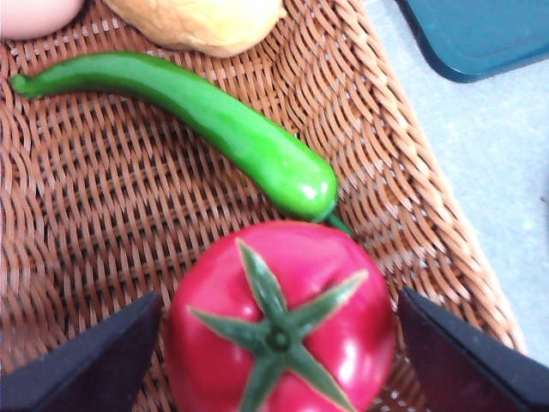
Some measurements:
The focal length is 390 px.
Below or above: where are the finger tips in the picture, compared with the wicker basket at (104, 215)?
In the picture, the finger tips are below the wicker basket at (104, 215).
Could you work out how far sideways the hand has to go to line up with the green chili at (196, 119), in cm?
Should be 3.9 cm left.
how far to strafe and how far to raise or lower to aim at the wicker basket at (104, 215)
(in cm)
Approximately 8.6 cm left and 0.2 cm up.
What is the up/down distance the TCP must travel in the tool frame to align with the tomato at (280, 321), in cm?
0.2 cm down in the wrist view.
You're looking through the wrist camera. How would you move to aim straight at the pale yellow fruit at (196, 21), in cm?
You'd go 3.8 cm left and 8.7 cm up.
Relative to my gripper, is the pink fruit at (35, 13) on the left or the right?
Confirmed: left.
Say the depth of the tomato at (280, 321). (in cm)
I'd estimate 11.6 cm.
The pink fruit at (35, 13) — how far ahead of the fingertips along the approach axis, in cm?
Around 9.4 cm forward.
